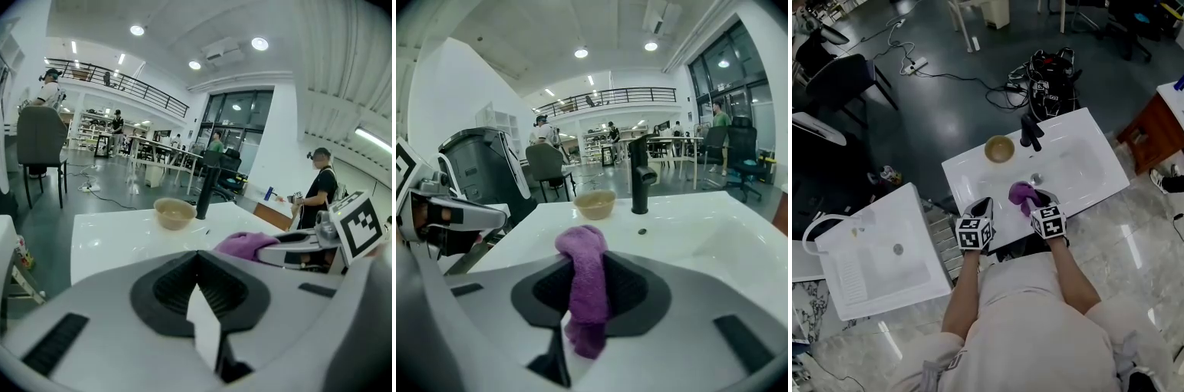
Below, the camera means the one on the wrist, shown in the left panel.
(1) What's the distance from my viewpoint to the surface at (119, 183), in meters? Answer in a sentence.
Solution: The distance between the lens and the surface at (119, 183) is 1.561 m.
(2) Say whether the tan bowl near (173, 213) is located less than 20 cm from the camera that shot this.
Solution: no
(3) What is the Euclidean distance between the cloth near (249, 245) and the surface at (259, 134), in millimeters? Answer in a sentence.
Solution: From the cloth near (249, 245) to the surface at (259, 134) it is 4572 mm.
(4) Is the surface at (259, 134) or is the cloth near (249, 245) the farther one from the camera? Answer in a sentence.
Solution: Ranking the surface at (259, 134) and the cloth near (249, 245) by depth, the farther comes out as the surface at (259, 134).
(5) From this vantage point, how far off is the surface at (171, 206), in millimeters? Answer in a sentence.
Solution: Seen from the camera, the surface at (171, 206) lies at a depth of 333 mm.
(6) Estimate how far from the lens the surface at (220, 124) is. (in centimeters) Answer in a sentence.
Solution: Looking through the camera, the surface at (220, 124) is about 434.8 cm away.
